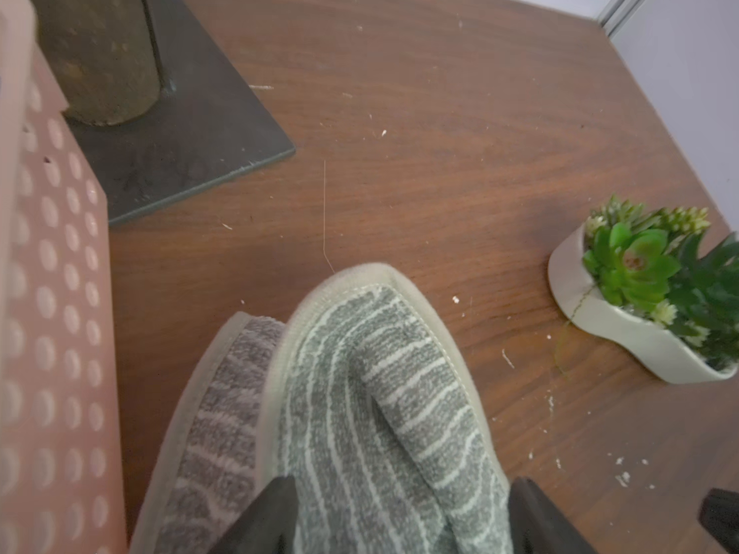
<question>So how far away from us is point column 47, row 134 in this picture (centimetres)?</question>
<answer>12.8 centimetres</answer>
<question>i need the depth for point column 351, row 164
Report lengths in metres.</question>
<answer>0.270 metres</answer>
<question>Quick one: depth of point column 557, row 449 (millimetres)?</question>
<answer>218 millimetres</answer>
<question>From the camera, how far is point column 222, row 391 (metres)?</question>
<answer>0.147 metres</answer>
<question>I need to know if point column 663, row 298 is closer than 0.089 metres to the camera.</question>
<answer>nope</answer>
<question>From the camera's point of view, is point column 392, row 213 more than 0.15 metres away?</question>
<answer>yep</answer>
